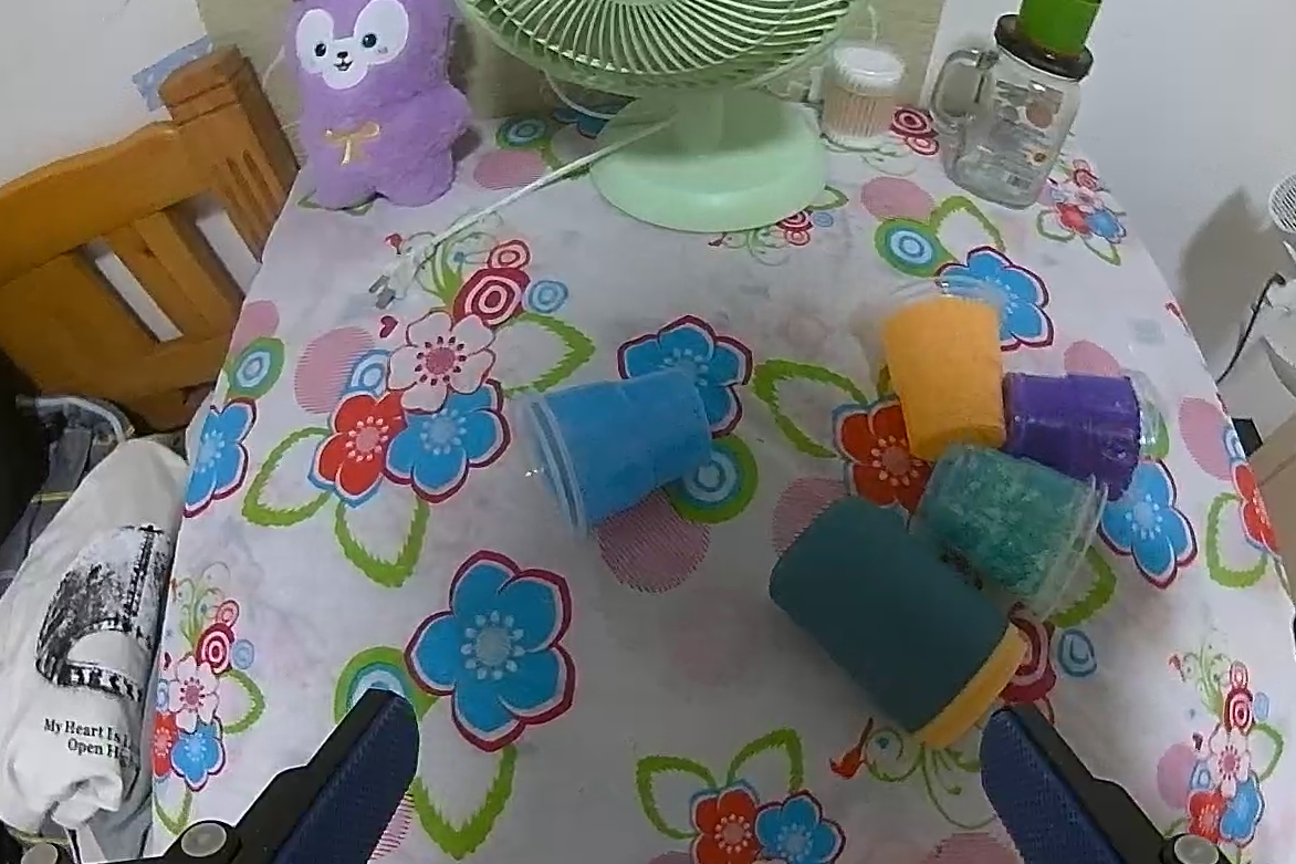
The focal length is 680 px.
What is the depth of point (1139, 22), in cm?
40.1
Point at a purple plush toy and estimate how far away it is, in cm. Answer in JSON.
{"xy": [373, 62], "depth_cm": 34.7}
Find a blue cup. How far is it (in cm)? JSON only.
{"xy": [622, 444], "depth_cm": 29.5}
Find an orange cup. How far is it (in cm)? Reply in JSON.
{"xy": [948, 377], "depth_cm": 32.1}
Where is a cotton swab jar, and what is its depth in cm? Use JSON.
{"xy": [865, 95], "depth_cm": 42.7}
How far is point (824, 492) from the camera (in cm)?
34.8
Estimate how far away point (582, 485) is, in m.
0.287
